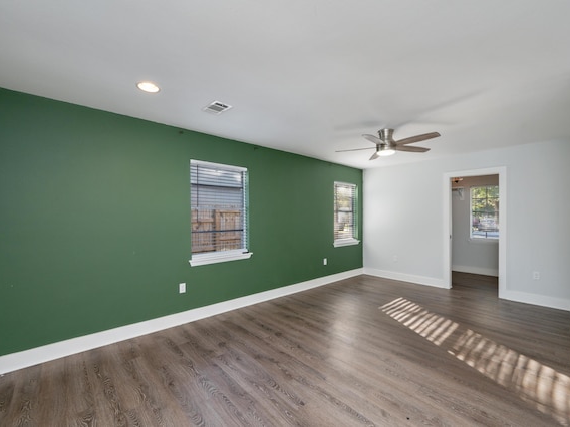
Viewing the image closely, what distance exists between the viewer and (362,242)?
6.39 metres

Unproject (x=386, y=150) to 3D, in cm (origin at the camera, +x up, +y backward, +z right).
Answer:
(78, -335, 125)

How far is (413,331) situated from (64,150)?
4287 millimetres

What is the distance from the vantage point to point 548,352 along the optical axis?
9.03 ft

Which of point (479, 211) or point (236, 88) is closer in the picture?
point (236, 88)

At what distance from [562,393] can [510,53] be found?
8.41 ft

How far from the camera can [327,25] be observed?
63.4 inches

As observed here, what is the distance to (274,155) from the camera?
177 inches

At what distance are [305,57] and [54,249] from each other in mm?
2875

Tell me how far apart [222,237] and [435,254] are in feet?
13.5

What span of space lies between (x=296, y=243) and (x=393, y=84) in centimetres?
309

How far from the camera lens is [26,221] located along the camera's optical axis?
2422 mm

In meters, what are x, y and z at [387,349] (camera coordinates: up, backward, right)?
(-1.40, -2.80, 1.06)

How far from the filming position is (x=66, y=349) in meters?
2.59

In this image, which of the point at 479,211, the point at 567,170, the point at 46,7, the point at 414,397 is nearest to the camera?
the point at 46,7

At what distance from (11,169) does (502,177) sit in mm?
6461

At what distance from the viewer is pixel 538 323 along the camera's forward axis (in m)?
3.48

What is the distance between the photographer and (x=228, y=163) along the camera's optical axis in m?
3.90

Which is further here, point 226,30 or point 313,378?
point 313,378

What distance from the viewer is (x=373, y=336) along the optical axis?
10.2 feet

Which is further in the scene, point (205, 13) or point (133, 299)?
point (133, 299)

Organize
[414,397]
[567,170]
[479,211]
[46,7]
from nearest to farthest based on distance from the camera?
[46,7] → [414,397] → [567,170] → [479,211]

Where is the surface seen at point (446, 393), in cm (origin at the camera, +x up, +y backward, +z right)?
(-139, -210, 124)
